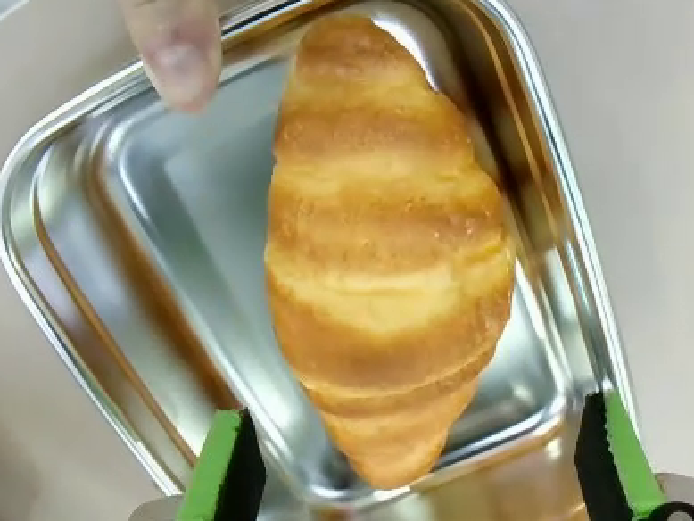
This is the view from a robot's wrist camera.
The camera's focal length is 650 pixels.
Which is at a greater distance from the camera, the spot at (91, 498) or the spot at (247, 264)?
the spot at (91, 498)

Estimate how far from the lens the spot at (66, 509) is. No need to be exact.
24 cm

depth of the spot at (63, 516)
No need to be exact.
25 cm

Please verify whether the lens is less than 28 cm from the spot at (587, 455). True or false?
true

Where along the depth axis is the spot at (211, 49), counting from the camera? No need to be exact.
11 cm

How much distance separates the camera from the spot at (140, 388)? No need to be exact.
17 cm

